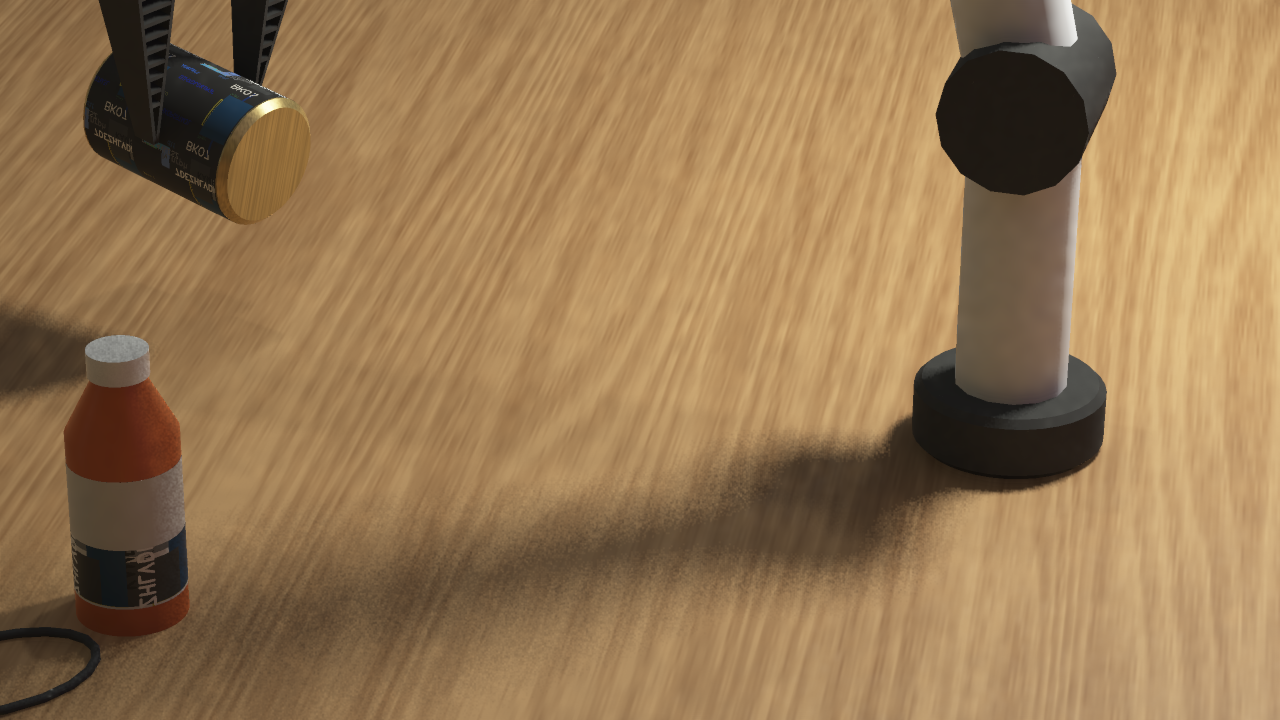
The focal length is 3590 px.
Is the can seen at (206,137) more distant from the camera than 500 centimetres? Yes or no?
no
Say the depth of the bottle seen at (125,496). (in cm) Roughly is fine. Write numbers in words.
one hundred sixty-nine centimetres
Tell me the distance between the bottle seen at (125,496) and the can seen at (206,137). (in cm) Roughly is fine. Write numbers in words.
thirty centimetres
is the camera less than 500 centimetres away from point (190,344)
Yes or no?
yes
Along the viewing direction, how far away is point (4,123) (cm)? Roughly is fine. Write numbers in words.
two hundred thirty-two centimetres
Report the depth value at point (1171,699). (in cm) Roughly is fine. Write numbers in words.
one hundred sixty-eight centimetres
